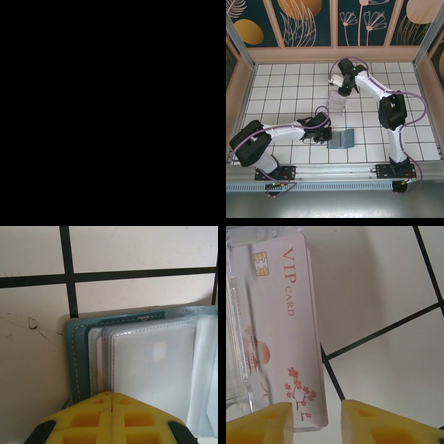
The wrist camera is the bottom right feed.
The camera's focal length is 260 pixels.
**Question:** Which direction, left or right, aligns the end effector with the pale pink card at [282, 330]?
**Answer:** left

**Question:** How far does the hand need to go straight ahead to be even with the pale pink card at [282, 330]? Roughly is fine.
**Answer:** around 4 cm

